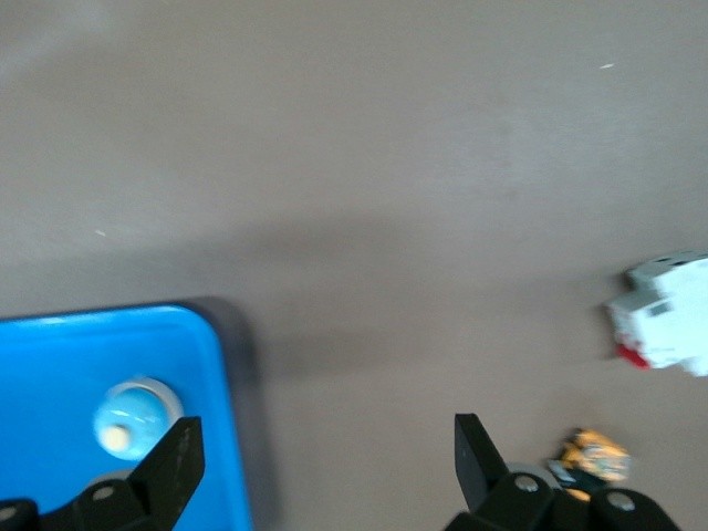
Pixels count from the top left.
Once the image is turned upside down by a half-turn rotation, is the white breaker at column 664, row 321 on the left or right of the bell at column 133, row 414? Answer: Left
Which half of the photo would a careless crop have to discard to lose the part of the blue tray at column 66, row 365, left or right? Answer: Left
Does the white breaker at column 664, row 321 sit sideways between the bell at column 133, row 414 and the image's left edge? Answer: No
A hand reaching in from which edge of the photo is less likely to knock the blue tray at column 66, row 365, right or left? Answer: Right
